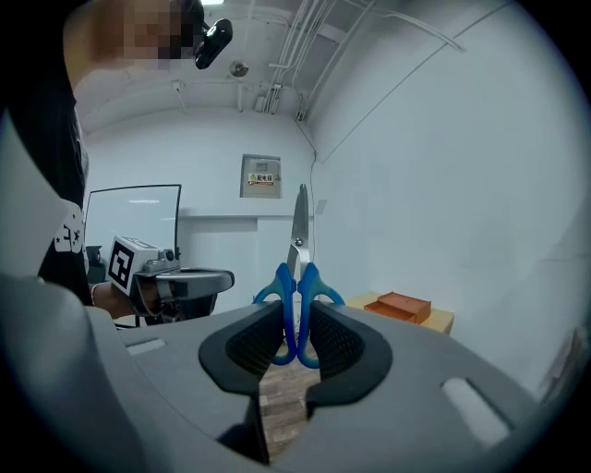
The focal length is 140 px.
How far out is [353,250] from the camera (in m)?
1.167

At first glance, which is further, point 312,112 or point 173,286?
point 312,112

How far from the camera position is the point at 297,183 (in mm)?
1649

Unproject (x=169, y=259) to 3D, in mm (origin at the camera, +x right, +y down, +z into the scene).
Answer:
(-223, 44, 192)

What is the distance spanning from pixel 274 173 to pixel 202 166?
0.862 meters

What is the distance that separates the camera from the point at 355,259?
113.3 centimetres

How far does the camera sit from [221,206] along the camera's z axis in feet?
4.472

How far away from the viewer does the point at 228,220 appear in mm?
1481

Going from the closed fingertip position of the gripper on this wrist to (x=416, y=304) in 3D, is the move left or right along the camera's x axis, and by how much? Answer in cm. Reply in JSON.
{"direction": "right", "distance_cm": 58.5}

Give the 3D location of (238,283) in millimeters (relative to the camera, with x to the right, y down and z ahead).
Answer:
(-652, 560, 1463)

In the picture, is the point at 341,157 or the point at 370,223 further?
the point at 341,157

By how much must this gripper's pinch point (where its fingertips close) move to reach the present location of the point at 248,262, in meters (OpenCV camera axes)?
(-0.530, 0.276, 1.410)

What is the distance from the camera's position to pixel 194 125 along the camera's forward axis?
4.316ft

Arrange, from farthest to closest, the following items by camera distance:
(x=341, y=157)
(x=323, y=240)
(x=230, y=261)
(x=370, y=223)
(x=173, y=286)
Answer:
(x=323, y=240) > (x=230, y=261) > (x=341, y=157) > (x=370, y=223) > (x=173, y=286)

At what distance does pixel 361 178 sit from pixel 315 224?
82.4 centimetres

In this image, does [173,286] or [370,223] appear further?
[370,223]

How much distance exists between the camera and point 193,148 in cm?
130.9

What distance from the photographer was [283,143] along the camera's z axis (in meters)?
1.648

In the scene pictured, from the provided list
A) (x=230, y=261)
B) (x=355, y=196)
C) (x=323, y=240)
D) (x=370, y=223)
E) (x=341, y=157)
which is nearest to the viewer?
(x=370, y=223)

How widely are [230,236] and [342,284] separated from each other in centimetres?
130.1

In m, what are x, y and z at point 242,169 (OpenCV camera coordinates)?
(-0.632, -0.761, 1.492)

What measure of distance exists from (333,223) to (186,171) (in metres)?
1.772

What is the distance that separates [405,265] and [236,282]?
157.6 centimetres

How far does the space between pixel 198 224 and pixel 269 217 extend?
0.823 m

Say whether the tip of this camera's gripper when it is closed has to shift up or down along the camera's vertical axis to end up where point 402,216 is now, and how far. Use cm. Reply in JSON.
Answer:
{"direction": "up", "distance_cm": 15.9}

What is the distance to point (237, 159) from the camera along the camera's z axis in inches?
57.56

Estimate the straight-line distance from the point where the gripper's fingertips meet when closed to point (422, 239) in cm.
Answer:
85.5
